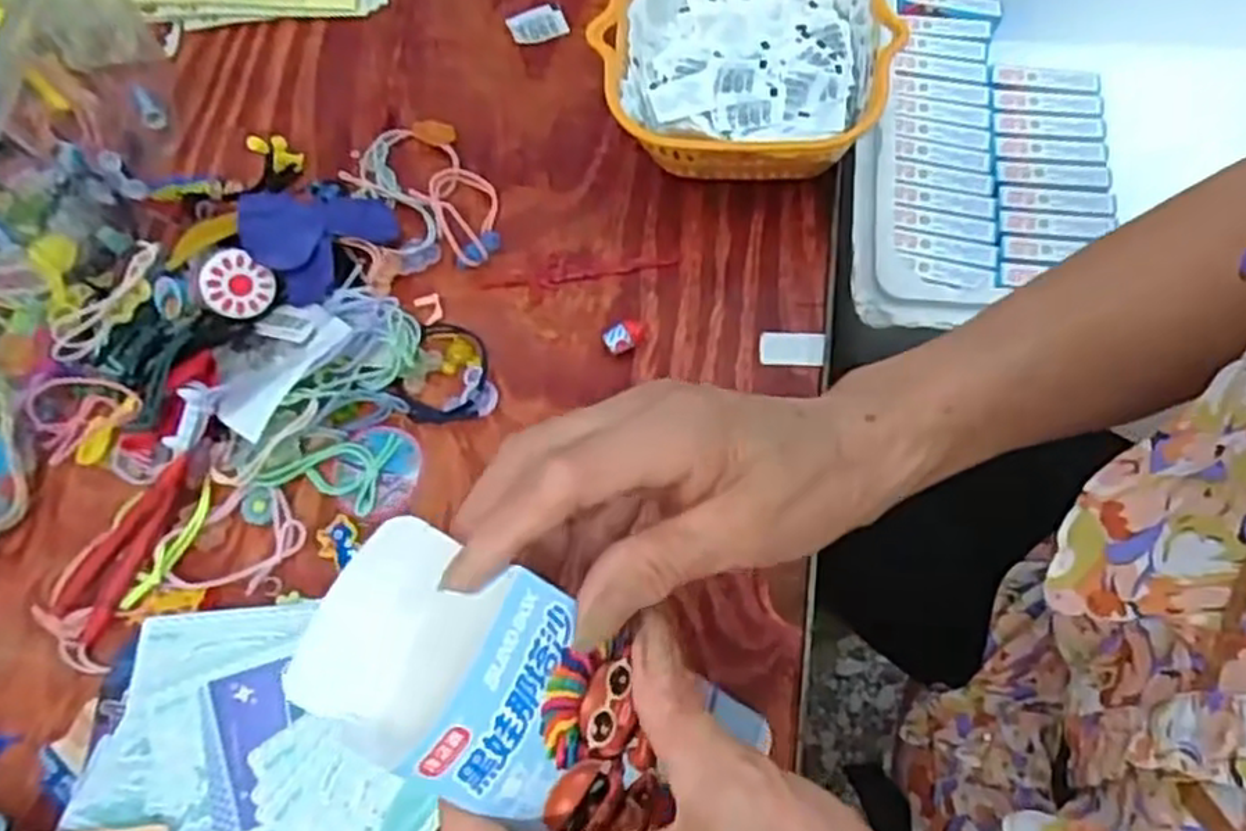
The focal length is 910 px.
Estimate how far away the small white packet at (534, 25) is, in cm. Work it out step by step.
Endpoints: (510, 36), (565, 16)
Real size ≈ 3.4 cm
Apparent size = √((565 − 510)² + (36 − 16)²) = 59 px
Distance from the camera = focal length × real size ÷ apparent size = 910 × 3.4 ÷ 59 = 52.4 cm
